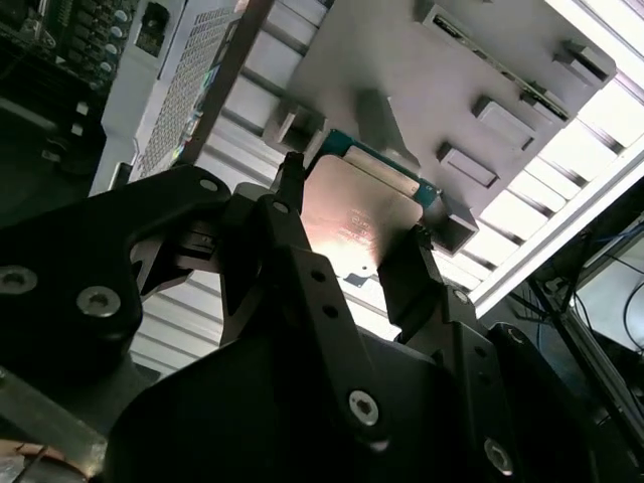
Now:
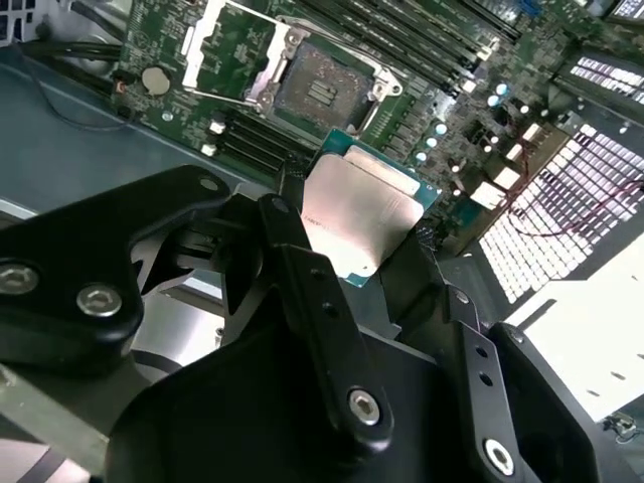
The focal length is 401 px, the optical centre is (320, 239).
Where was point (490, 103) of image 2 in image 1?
out of view
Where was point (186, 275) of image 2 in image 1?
on the gripper
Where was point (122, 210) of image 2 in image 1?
on the gripper
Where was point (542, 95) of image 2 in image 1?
out of view
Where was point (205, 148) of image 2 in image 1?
out of view
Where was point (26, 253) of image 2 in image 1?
on the gripper
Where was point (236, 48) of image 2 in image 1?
out of view
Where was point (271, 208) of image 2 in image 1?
on the gripper
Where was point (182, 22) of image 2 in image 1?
out of view
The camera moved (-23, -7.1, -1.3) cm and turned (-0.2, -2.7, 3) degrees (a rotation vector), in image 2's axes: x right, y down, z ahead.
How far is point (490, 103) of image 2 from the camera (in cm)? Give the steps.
Match in image 1: out of view, so can't triangulate
Depth ≈ 29.0 cm
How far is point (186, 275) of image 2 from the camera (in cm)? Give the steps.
Match in image 1: it moves with the camera, so can't triangulate
Depth ≈ 10.2 cm
